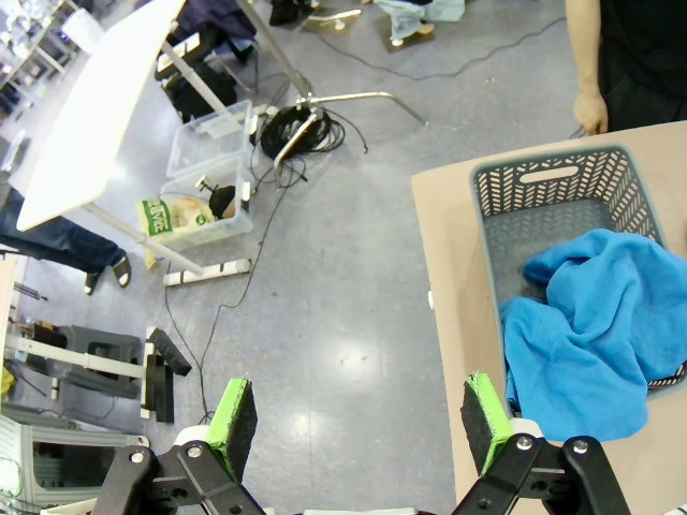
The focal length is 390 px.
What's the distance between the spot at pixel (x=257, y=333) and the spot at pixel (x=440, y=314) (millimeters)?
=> The spot at pixel (x=440, y=314) lies at a distance from the spot at pixel (x=257, y=333) of about 1211 millimeters.
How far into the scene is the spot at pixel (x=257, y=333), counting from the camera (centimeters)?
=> The estimated depth of the spot at pixel (x=257, y=333) from the camera is 159 centimeters.
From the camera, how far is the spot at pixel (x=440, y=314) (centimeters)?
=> The estimated depth of the spot at pixel (x=440, y=314) from the camera is 52 centimeters.
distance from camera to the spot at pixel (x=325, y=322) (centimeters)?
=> The distance from the camera to the spot at pixel (x=325, y=322) is 151 centimeters.
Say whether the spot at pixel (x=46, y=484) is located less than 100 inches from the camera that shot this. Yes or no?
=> Yes.
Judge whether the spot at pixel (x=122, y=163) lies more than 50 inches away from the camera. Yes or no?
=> Yes.
